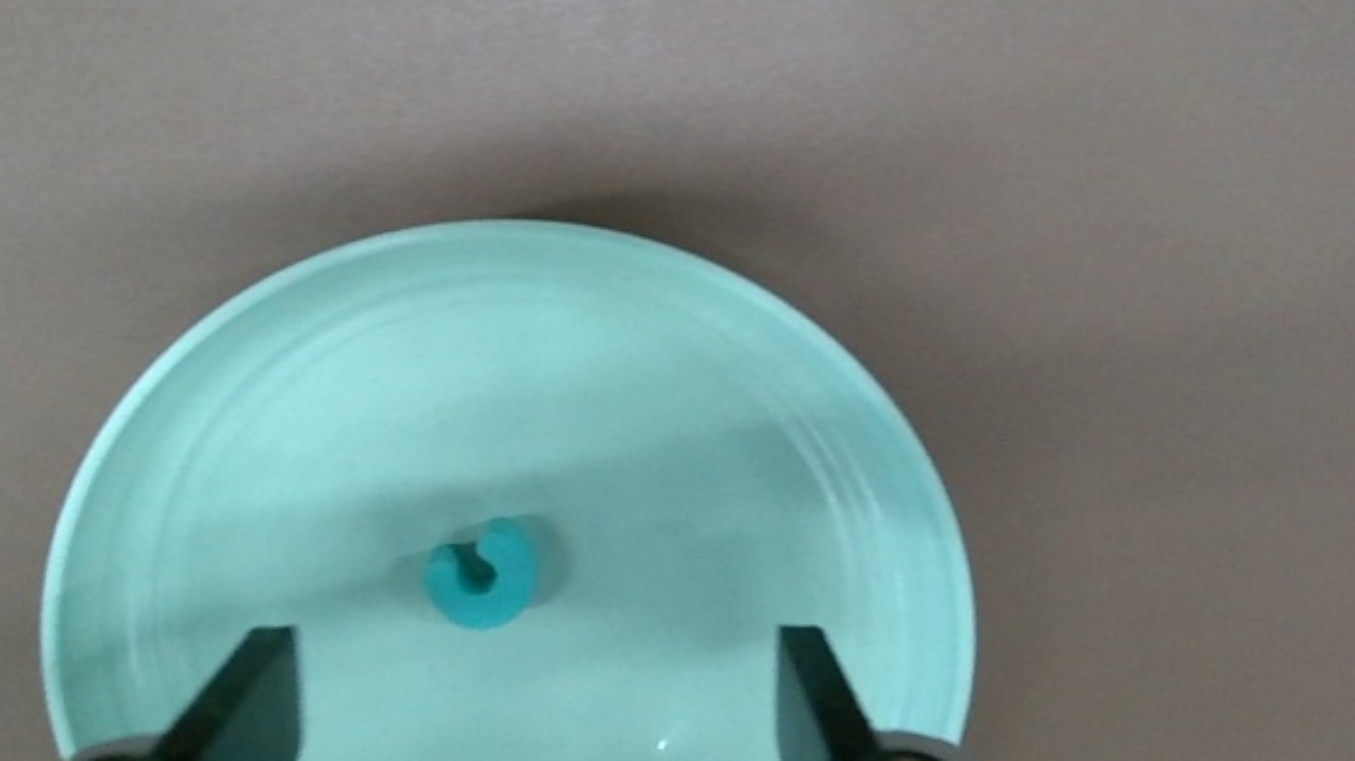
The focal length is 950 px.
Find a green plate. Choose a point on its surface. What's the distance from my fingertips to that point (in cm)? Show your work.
Where the fingertips would meet: pixel (539, 658), depth ~ 16.4 cm
Green plate: pixel (299, 440), depth ~ 20.9 cm
Forward = object depth - fingertip depth = 20.9 - 16.4 = 4.5 cm
Right of the fingertips ~ -5.6 cm
Down from the fingertips ~ -3.1 cm
Straight-line distance = sqrt(forward**2 + right**2 + down**2) = sqrt(4.5**2 + (-5.6)**2 + (-3.1)**2) = 7.8 cm
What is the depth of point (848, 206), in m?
0.210
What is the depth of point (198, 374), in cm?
19.3
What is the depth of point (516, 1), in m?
0.199
